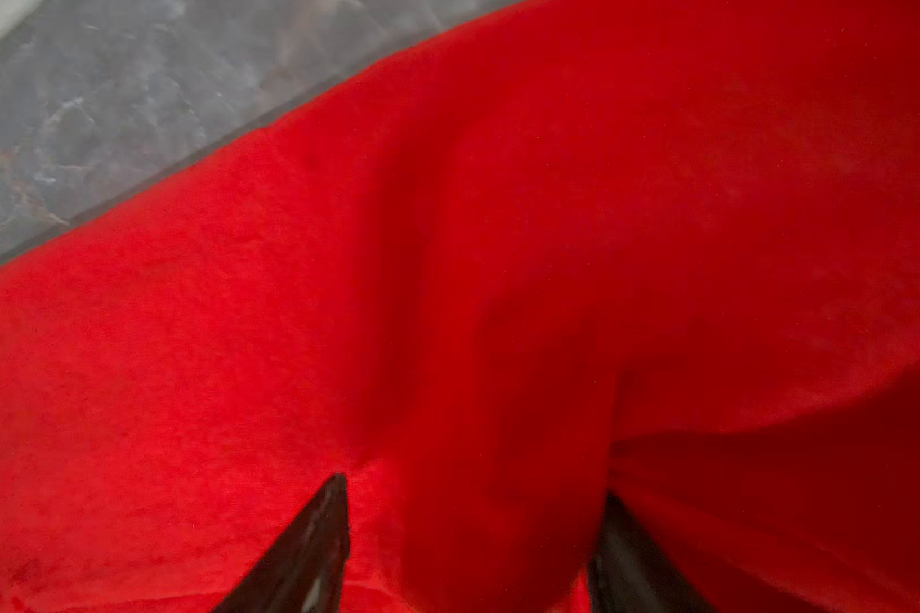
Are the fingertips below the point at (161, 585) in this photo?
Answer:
no
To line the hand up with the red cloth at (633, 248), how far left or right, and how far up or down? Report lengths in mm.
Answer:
right by 39 / up by 53
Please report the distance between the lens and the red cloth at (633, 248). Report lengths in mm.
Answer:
87
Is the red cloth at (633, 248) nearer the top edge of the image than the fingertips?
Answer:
yes
